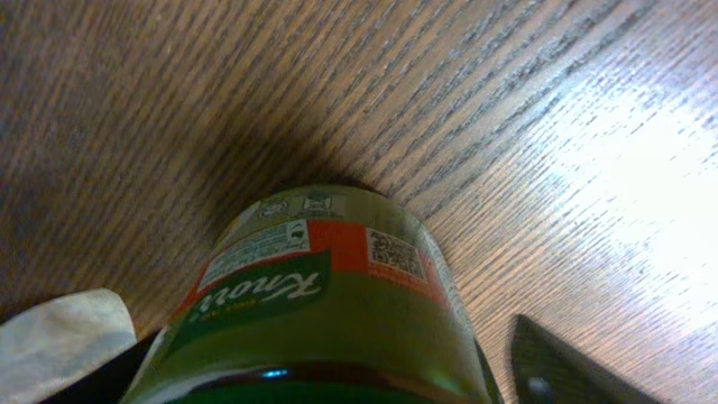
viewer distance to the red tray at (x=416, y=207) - Can't see any red tray.
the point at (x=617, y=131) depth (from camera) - 9 cm.
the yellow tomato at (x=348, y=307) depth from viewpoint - Not in the image.
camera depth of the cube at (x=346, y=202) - No cube visible.
